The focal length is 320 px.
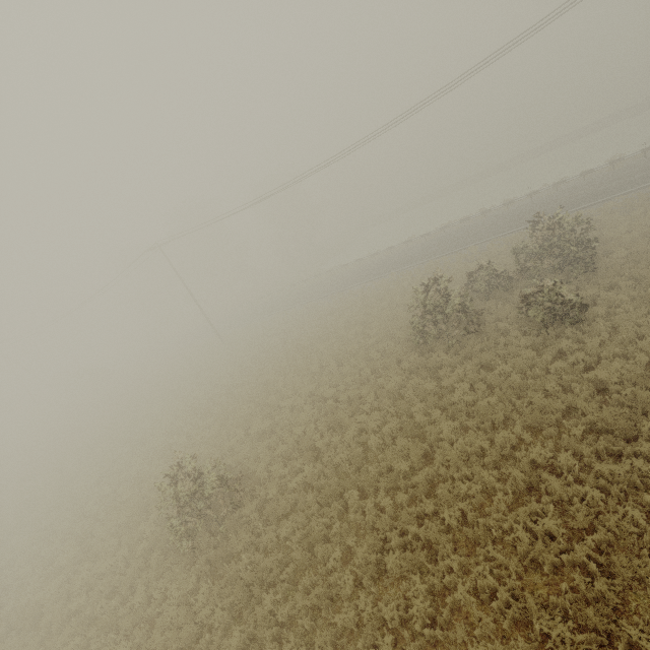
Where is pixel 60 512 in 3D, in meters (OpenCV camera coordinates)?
(-15.33, 10.86, 18.83)

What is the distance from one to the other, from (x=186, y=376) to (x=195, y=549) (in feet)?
69.3

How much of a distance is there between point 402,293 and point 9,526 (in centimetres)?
2972

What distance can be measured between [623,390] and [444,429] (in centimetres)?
511

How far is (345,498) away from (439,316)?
883 centimetres

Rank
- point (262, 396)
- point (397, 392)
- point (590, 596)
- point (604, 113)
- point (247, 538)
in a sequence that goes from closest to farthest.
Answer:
point (590, 596)
point (247, 538)
point (397, 392)
point (262, 396)
point (604, 113)

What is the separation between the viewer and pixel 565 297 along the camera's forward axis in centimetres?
1256

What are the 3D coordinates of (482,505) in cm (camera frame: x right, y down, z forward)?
(426, 486, 877)

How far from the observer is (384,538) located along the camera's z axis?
906 centimetres

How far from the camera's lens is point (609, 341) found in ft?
37.3

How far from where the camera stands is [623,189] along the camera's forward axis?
22625mm

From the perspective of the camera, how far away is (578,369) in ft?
35.3

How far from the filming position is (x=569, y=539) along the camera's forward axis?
7277 mm

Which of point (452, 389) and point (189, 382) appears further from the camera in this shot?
point (189, 382)

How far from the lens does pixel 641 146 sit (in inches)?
1265

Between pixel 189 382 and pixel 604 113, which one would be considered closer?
pixel 189 382

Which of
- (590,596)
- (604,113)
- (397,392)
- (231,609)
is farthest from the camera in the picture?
(604,113)

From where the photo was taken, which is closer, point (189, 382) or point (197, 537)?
point (197, 537)
